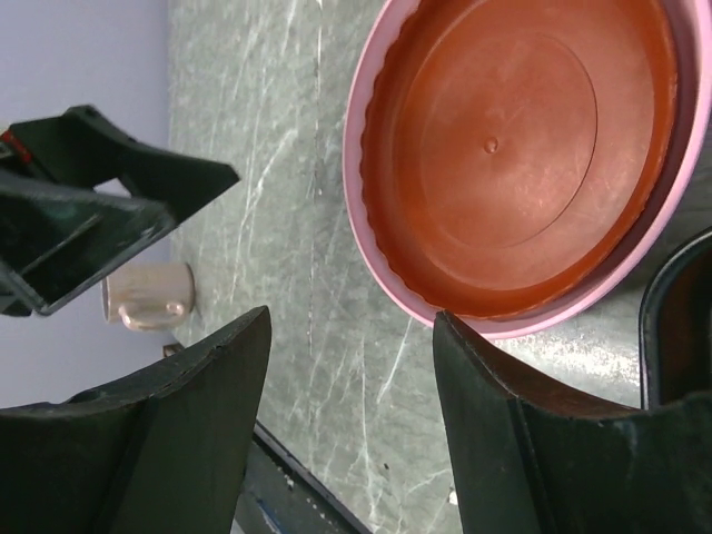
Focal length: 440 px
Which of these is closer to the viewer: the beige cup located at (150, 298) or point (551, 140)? It's point (551, 140).
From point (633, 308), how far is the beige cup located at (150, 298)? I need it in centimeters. Somewhere around 61.4 cm.
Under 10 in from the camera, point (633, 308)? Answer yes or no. Yes
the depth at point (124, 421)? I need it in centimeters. The depth is 6.1 cm.
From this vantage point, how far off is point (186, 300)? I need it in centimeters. Roughly 66.0 cm from the viewpoint.
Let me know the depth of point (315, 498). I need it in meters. I'd say 0.391 m.
